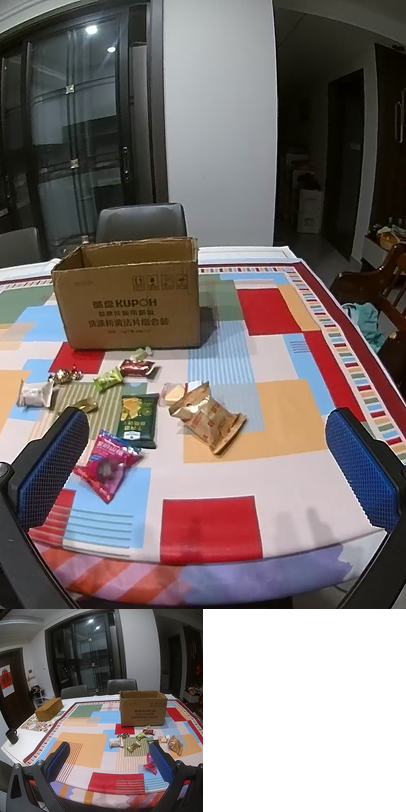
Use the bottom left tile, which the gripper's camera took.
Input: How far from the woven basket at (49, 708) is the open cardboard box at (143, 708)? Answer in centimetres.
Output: 65.8
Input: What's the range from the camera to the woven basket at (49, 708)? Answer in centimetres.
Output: 67.5
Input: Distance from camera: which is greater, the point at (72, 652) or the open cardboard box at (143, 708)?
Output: point at (72, 652)
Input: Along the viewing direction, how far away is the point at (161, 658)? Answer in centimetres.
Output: 280.3
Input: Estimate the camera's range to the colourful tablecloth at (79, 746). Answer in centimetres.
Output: 41.1
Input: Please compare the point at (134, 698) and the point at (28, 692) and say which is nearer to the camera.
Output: point at (134, 698)
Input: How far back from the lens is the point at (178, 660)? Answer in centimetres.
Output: 200.2
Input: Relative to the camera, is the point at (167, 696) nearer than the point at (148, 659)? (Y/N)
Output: Y.
